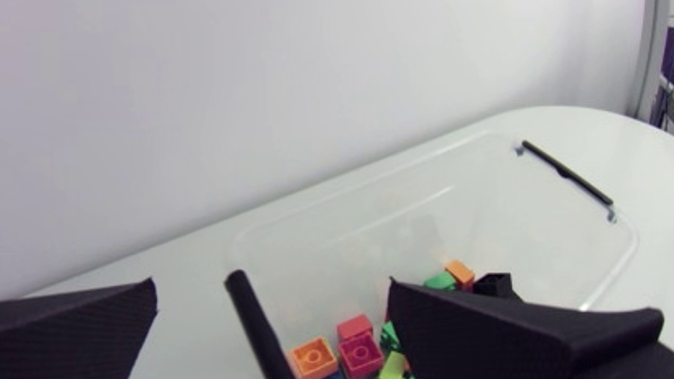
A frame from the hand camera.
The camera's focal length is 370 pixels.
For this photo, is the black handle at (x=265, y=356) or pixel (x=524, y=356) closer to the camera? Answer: pixel (x=524, y=356)
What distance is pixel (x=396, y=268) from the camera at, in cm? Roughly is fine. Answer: 35 centimeters
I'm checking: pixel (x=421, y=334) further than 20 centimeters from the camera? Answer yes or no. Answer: no
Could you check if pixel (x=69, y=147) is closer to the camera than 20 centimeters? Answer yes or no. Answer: no
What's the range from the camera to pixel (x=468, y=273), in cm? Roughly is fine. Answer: 39 centimeters
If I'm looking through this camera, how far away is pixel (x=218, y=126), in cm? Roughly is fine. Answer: 47 centimeters
